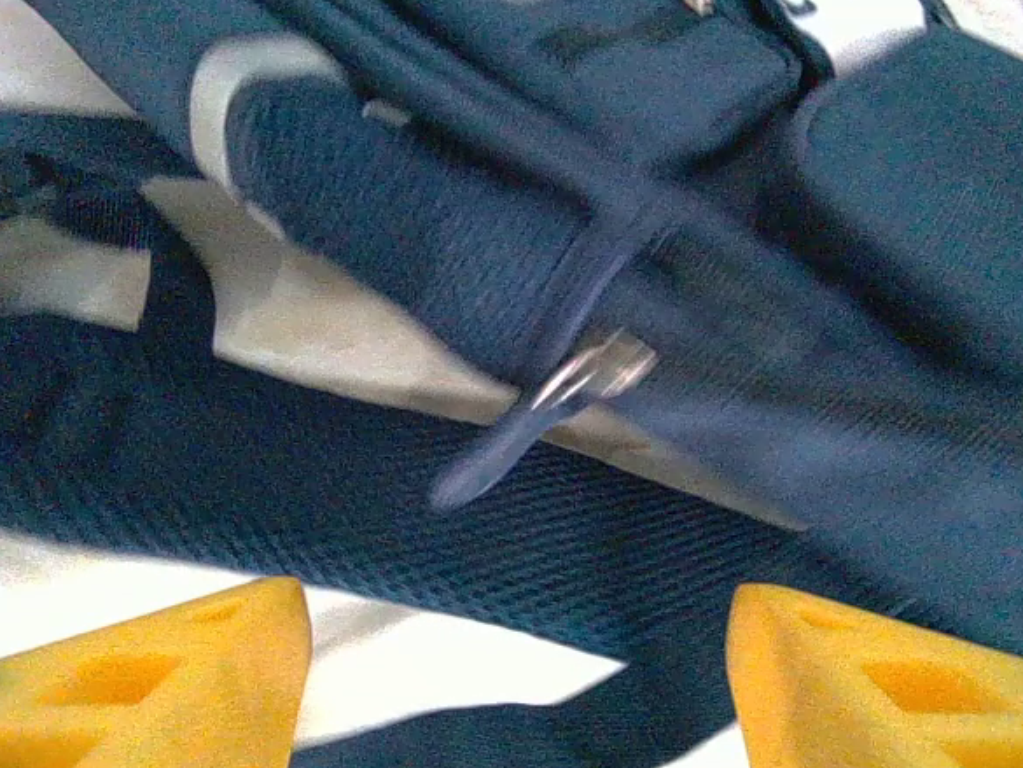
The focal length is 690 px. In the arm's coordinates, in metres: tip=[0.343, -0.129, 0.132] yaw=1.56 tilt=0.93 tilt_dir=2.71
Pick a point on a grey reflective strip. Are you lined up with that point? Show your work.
Grey reflective strip: pixel (238, 62)
Spot straight below the gripper: (312, 620)
Gap right in the picture ~ -0.046 m
Gap up in the picture ~ 0.112 m
Picture right, in the arm's axes = (cos(yaw), sin(yaw)) = (cos(1.56), sin(1.56)) = (0.011, 1.000)
Picture up, in the arm's axes = (-sin(yaw), cos(yaw)) = (-1.000, 0.011)
Move = gap right * picture right + gap up * picture up = -0.046 * (0.011, 1.000) + 0.112 * (-1.000, 0.011) = (-0.113, -0.045) m
Target = tip + move = (0.343, -0.129) + (-0.113, -0.045) = (0.230, -0.174) m
Distance to move = sqrt((-0.113)**2 + (-0.045)**2) = 0.122 m
Lined up (within 0.02 m)? 0.122 >= 0.02, so no
